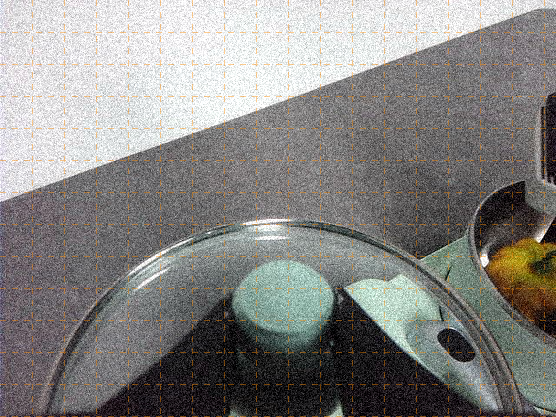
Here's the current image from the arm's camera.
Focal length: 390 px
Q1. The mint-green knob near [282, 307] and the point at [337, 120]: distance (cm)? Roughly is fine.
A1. 54 cm

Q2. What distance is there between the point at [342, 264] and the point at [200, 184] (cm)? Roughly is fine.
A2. 39 cm

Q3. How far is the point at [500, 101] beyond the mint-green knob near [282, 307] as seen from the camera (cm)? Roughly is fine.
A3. 52 cm

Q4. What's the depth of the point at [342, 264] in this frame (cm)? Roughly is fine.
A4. 17 cm

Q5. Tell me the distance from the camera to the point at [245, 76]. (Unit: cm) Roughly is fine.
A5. 59 cm

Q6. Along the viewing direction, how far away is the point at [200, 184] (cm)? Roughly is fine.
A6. 54 cm

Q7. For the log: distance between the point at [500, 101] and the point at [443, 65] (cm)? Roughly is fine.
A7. 13 cm

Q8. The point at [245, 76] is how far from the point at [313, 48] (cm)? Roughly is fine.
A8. 12 cm

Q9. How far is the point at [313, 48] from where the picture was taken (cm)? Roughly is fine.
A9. 62 cm

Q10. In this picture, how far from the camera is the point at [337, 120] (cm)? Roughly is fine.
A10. 61 cm

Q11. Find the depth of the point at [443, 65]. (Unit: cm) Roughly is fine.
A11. 70 cm

